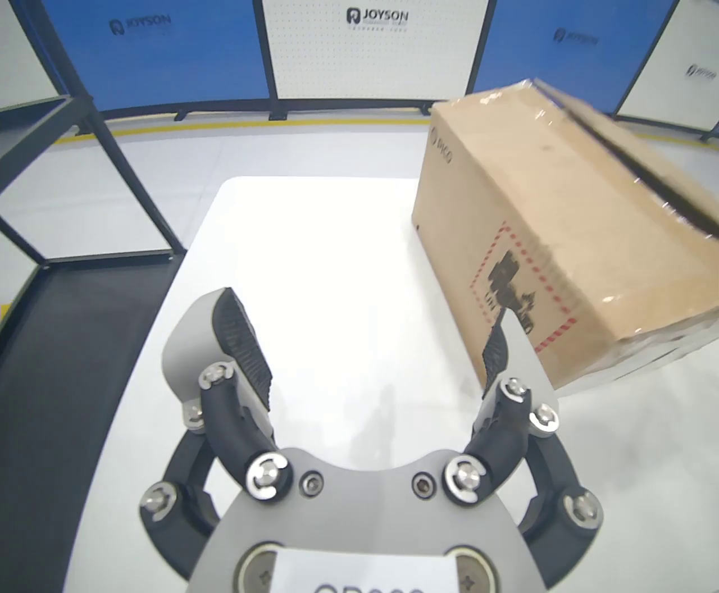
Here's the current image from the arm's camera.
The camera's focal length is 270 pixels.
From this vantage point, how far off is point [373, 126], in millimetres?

It's roughly 1991 mm from the lens.

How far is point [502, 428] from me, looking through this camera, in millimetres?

About 72 mm from the camera.

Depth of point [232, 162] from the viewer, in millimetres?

1624 mm or so.

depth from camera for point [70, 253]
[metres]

That's 1.150 m.

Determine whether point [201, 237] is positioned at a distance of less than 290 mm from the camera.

No.

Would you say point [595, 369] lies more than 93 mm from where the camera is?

Yes.

